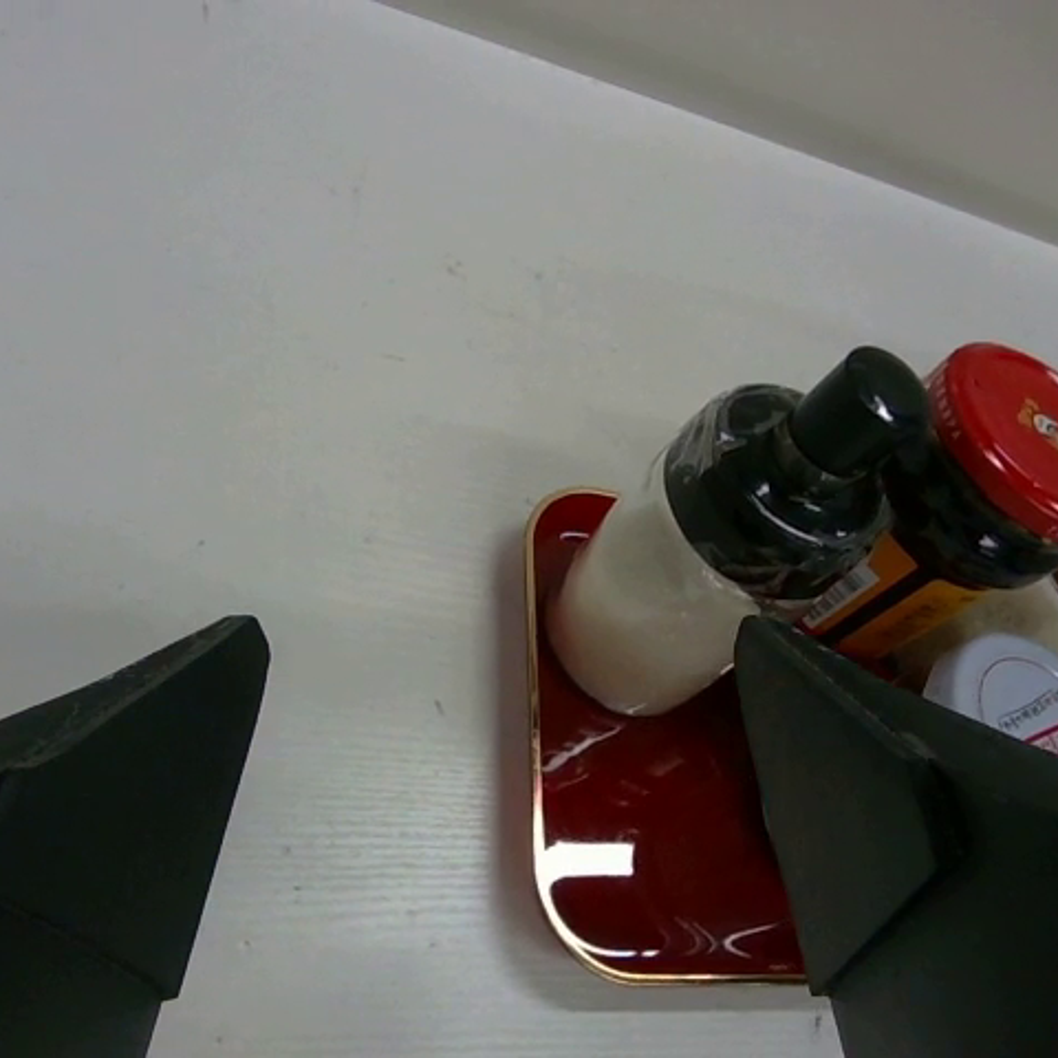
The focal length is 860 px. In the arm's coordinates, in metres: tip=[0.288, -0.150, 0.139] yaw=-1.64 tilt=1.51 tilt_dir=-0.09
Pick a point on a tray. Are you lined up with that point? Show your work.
Tray: at (660, 887)
Going straight down, the gripper lands at: (340, 840)
Offset right in the picture ≈ 0.101 m
Offset up in the picture ≈ -0.004 m
Picture right, in the arm's axes = (cos(yaw), sin(yaw)) = (cos(-1.64), sin(-1.64)) = (-0.069, -0.998)
Picture up, in the arm's axes = (-sin(yaw), cos(yaw)) = (0.998, -0.069)
Move = offset right * picture right + offset up * picture up = 0.101 * (-0.069, -0.998) + (-0.004) * (0.998, -0.069) = (-0.011, -0.101) m
New position = tip + move = (0.288, -0.150) + (-0.011, -0.101) = (0.277, -0.251) m
Distance to move = sqrt((-0.011)^2 + (-0.101)^2) = 0.102 m
Lined up (within 0.02 m)? 0.102 >= 0.02, so no
